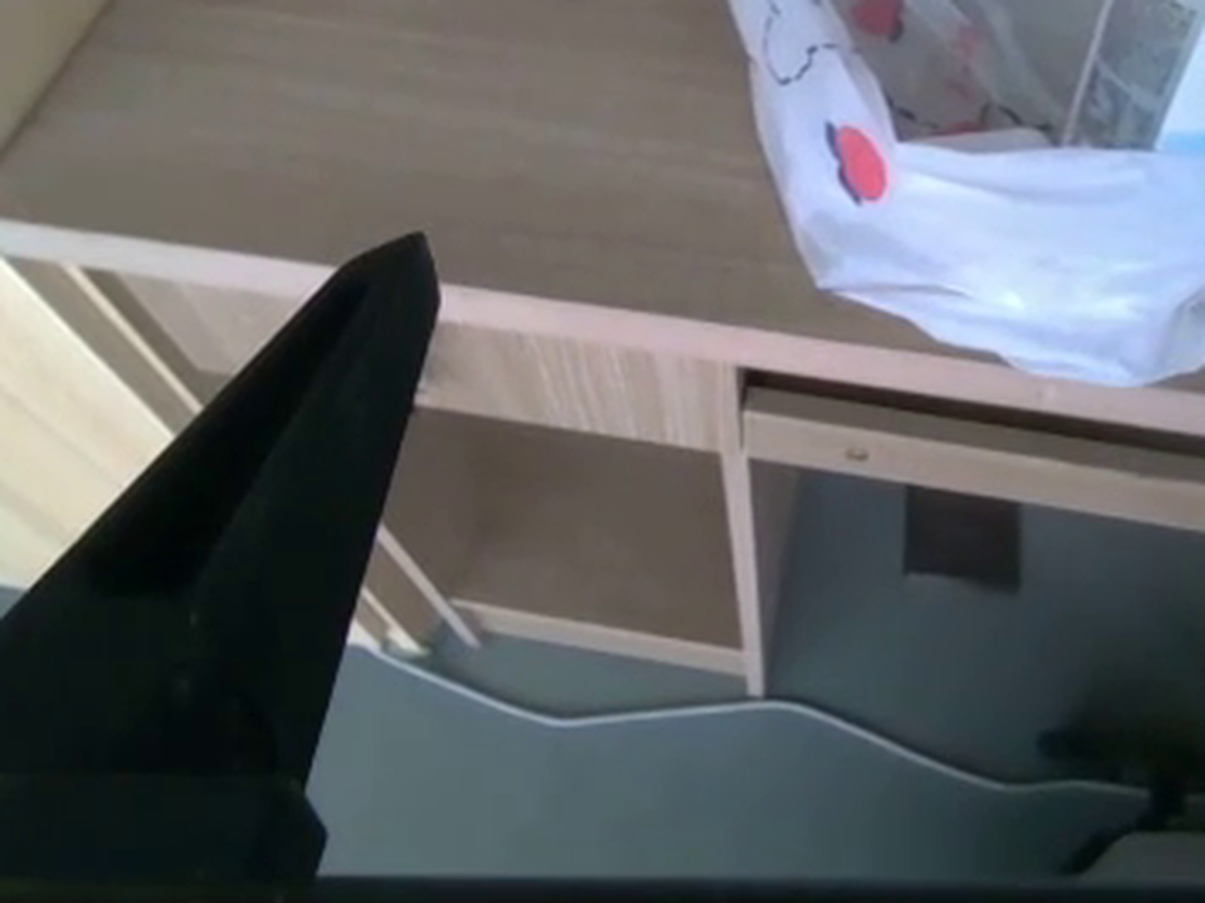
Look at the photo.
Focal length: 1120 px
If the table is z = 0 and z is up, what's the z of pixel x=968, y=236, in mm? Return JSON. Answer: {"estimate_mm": 70}
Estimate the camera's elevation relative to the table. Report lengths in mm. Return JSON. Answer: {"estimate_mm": 362}
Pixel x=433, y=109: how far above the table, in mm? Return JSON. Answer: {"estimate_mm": 0}
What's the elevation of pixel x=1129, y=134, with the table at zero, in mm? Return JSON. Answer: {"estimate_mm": 93}
